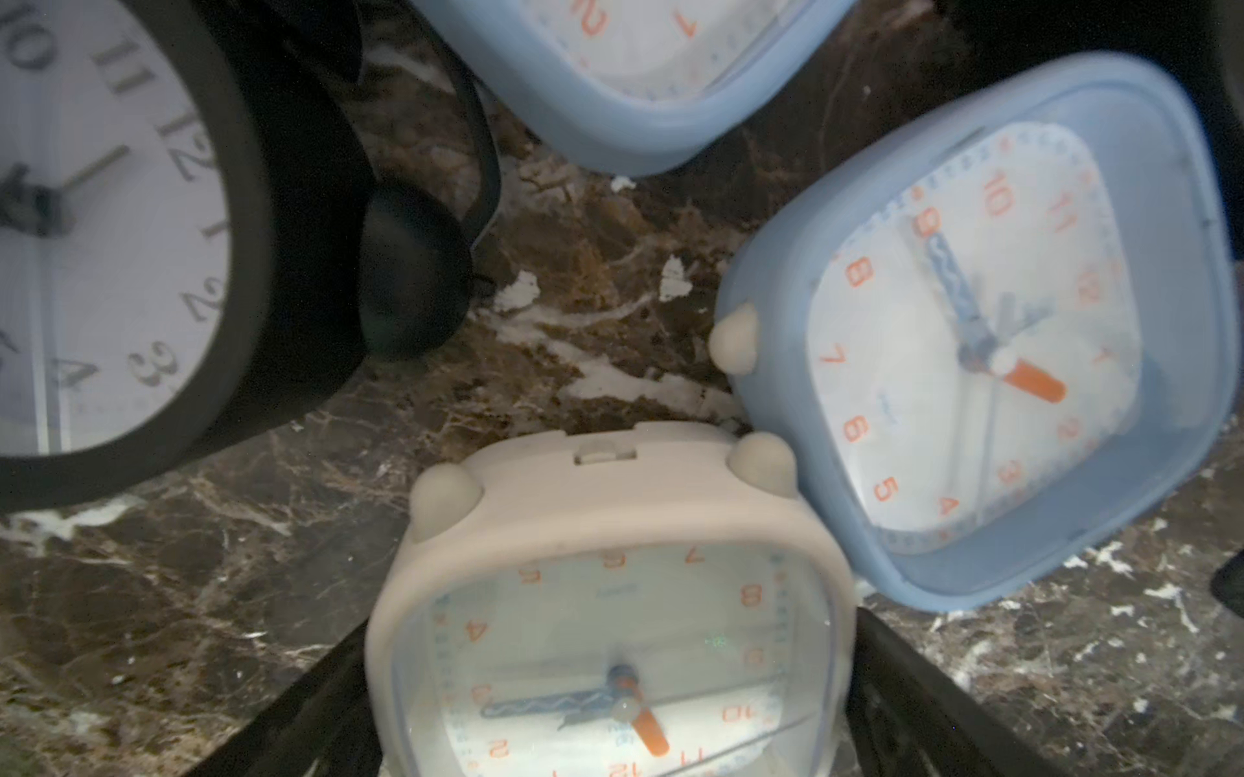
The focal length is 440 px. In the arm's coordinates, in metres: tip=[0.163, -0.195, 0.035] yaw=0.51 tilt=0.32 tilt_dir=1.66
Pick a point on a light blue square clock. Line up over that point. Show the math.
Light blue square clock: pixel (1008, 337)
Where the gripper would land: (603, 559)
Offset right in the picture ≈ 0.085 m
Offset up in the picture ≈ 0.059 m
Picture right, in the arm's axes = (cos(yaw), sin(yaw)) = (cos(0.51), sin(0.51)) = (0.873, 0.488)
Picture up, in the arm's axes = (-sin(yaw), cos(yaw)) = (-0.488, 0.873)
Move = offset right × picture right + offset up × picture up = 0.085 × (0.873, 0.488) + 0.059 × (-0.488, 0.873) = (0.045, 0.093) m
New position = tip + move = (0.163, -0.195) + (0.045, 0.093) = (0.208, -0.102) m
Distance to move = √(0.045² + 0.093²) = 0.103 m
Already lined up (within 0.02 m)? 0.103 ≥ 0.02, so no
